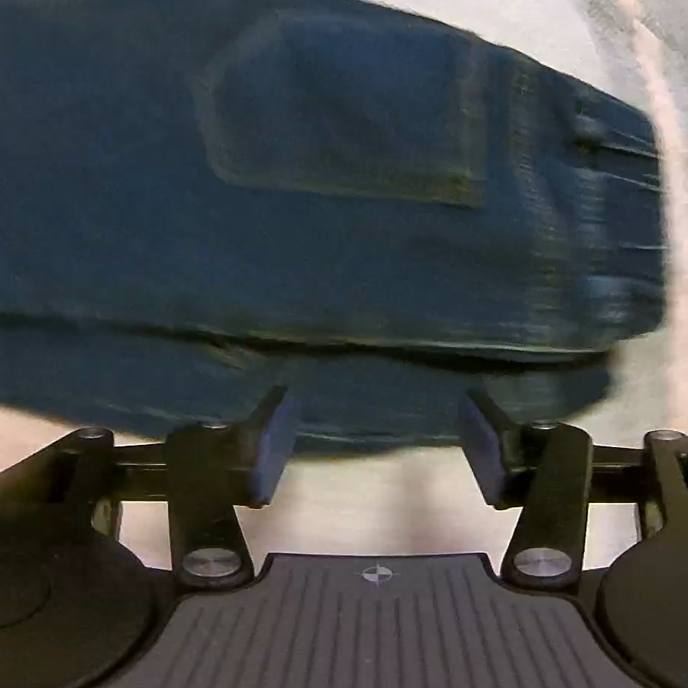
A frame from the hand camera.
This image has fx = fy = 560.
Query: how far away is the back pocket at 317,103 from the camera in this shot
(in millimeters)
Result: Around 262 millimeters
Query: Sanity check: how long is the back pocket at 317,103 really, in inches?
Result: Around 5.7 inches
